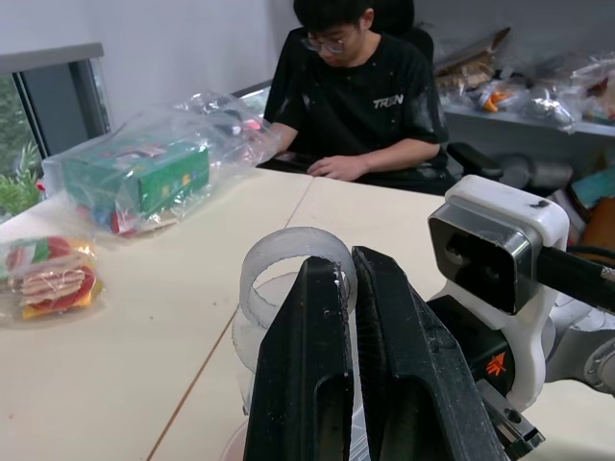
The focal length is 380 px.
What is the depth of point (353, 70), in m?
1.025
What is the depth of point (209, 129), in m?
0.615
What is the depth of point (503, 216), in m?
0.141
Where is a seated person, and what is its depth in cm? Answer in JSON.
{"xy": [355, 96], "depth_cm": 104.0}
